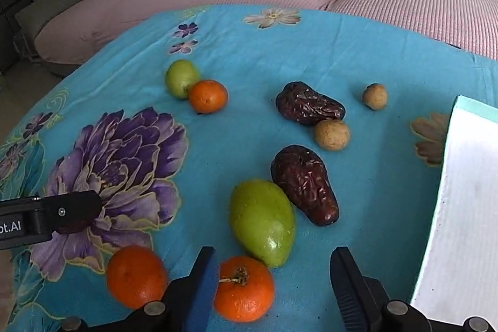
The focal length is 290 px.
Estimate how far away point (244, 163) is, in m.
0.21
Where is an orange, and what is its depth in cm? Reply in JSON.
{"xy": [246, 292], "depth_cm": 13.1}
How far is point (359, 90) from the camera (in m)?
0.25
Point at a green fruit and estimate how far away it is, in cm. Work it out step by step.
Position in the image: (262, 214)
Opposite edges: (229, 222), (294, 222)
Size in pixels = 294 - 229 = 65 px
Real size ≈ 3.6 cm
Distance from the camera = focal length · real size / size in pixels = 290 · 3.6 / 65 = 16.1 cm
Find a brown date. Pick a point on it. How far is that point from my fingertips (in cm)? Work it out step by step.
Where the fingertips would meet: pixel (274, 259), depth ≈ 12.9 cm
Brown date: pixel (298, 170), depth ≈ 16.9 cm
Ahead = object depth - fingertip depth = 16.9 - 12.9 = 4.0 cm
Right of the fingertips ≈ 1.4 cm
Down from the fingertips ≈ -4.3 cm
Distance = √(ahead² + right² + down²) = √(4.0² + 1.4² + (-4.3)²) = 6.0 cm
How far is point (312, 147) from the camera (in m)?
0.21
